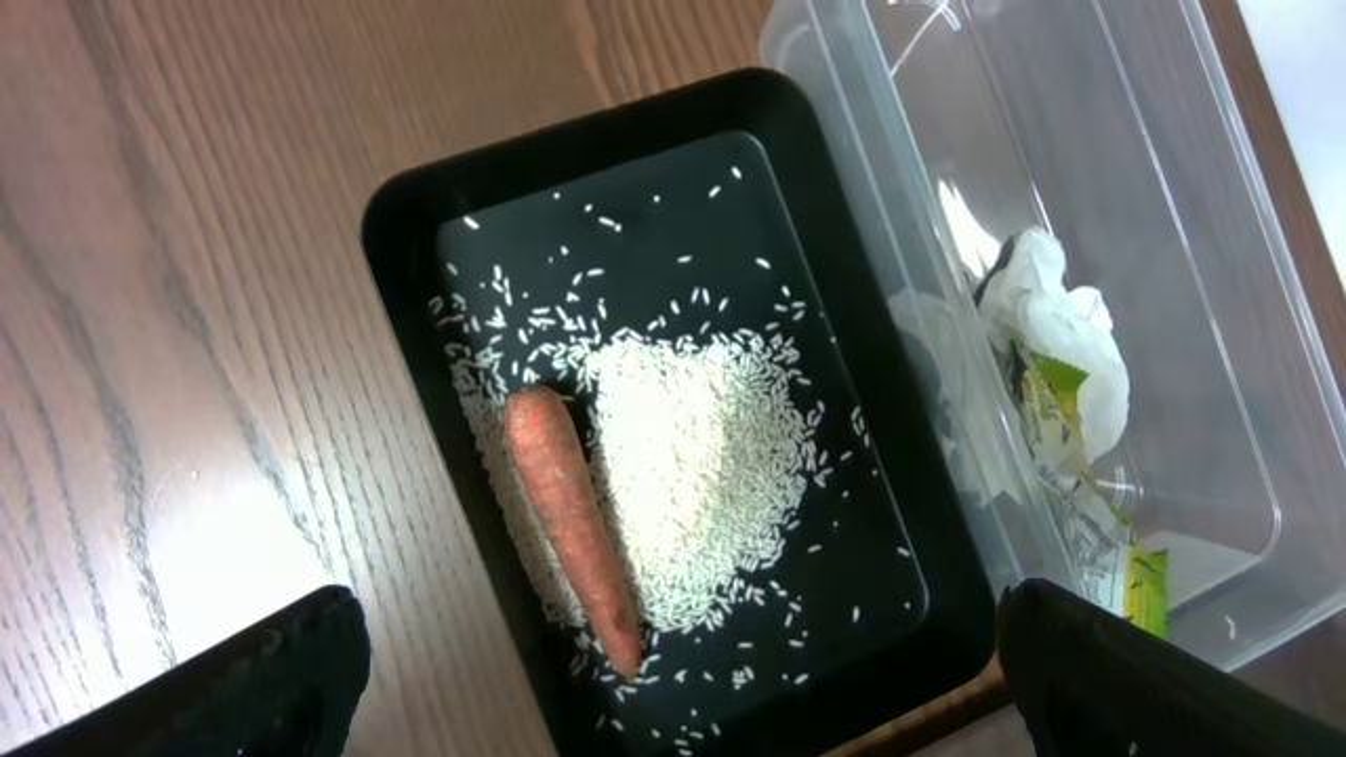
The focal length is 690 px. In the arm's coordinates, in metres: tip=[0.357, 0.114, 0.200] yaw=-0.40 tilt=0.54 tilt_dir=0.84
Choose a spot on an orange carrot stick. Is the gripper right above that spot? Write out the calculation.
Orange carrot stick: pixel (579, 528)
Where the gripper would land: (586, 484)
Error right in the picture ≈ -0.002 m
Error up in the picture ≈ -0.017 m
Picture right, in the arm's axes = (cos(yaw), sin(yaw)) = (cos(-0.40), sin(-0.40)) = (0.921, -0.389)
Picture up, in the arm's axes = (-sin(yaw), cos(yaw)) = (0.389, 0.921)
Move = error right × picture right + error up × picture up = -0.002 × (0.921, -0.389) + (-0.017) × (0.389, 0.921) = (-0.008, -0.015) m
Target = tip + move = (0.357, 0.114) + (-0.008, -0.015) = (0.349, 0.099) m
Length of the move = √((-0.008)² + (-0.015)²) = 0.017 m
Lined up (within 0.02 m)? 0.017 < 0.02, so yes
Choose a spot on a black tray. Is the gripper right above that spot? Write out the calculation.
Black tray: pixel (411, 219)
Where the gripper would land: (586, 484)
Error right in the picture ≈ -0.074 m
Error up in the picture ≈ 0.108 m
Picture right, in the arm's axes = (cos(yaw), sin(yaw)) = (cos(-0.40), sin(-0.40)) = (0.921, -0.389)
Picture up, in the arm's axes = (-sin(yaw), cos(yaw)) = (0.389, 0.921)
Move = error right × picture right + error up × picture up = -0.074 × (0.921, -0.389) + 0.108 × (0.389, 0.921) = (-0.026, 0.128) m
Target = tip + move = (0.357, 0.114) + (-0.026, 0.128) = (0.331, 0.242) m
Length of the move = √((-0.026)² + 0.128²) = 0.131 m
Lined up (within 0.02 m)? 0.131 ≥ 0.02, so no
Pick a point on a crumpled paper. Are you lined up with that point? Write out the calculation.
Crumpled paper: pixel (1052, 324)
Where the gripper would land: (586, 484)
Error right in the picture ≈ 0.208 m
Error up in the picture ≈ 0.071 m
Picture right, in the arm's axes = (cos(yaw), sin(yaw)) = (cos(-0.40), sin(-0.40)) = (0.921, -0.389)
Picture up, in the arm's axes = (-sin(yaw), cos(yaw)) = (0.389, 0.921)
Move = error right × picture right + error up × picture up = 0.208 × (0.921, -0.389) + 0.071 × (0.389, 0.921) = (0.219, -0.016) m
Target = tip + move = (0.357, 0.114) + (0.219, -0.016) = (0.576, 0.098) m
Length of the move = √(0.219² + (-0.016)²) = 0.220 m
Lined up (within 0.02 m)? 0.220 ≥ 0.02, so no
